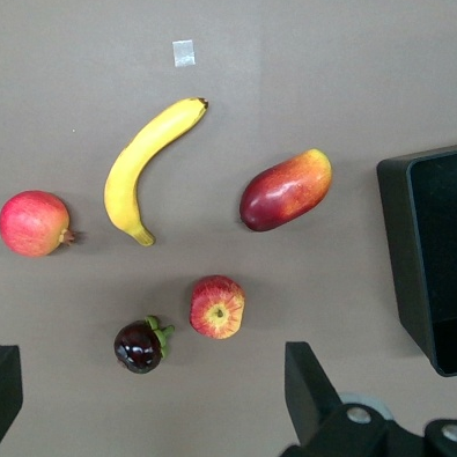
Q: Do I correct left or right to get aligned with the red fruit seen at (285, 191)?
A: Right.
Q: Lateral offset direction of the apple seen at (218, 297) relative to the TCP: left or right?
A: Should be right.
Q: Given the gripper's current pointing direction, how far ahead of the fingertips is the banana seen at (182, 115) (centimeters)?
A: Still 35.9 cm.
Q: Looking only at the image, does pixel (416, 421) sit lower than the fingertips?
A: Yes.
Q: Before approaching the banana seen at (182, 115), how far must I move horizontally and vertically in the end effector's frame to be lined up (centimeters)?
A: It's 0.8 cm to the right and 11.0 cm up in the gripper's frame.
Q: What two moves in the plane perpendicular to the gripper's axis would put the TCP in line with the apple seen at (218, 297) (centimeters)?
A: The alignment correction needed for the apple seen at (218, 297) in the gripper's own frame is 4.8 cm to the right and 9.6 cm down.
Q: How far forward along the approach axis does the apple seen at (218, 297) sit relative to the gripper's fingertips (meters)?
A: Approximately 0.336 m.
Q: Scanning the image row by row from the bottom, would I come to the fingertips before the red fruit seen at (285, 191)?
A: Yes.
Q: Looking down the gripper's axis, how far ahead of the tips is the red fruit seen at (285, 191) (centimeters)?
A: Still 33.5 cm.
